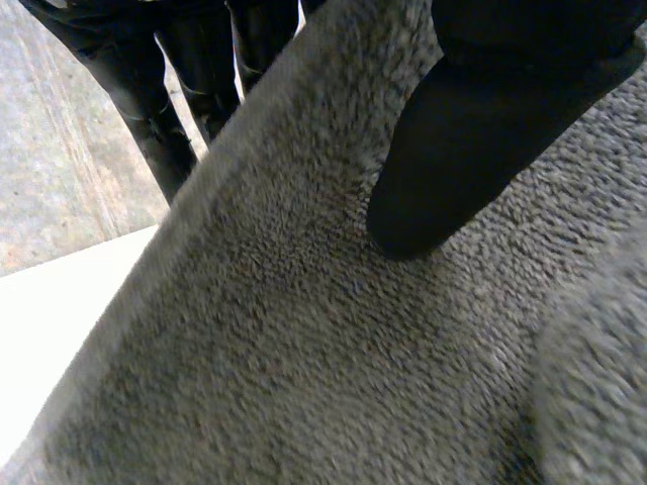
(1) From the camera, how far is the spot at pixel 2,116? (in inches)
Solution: The depth is 17.1 inches.
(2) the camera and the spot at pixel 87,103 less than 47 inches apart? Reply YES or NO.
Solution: YES
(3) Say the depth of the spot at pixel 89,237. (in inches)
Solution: Close to 19.9 inches.
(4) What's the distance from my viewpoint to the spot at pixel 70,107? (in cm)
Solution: Depth: 47.3 centimeters.
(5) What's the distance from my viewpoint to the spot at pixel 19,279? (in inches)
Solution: I'd estimate 16.8 inches.
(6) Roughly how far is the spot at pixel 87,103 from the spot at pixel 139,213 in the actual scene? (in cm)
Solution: My estimate is 14.8 centimeters.
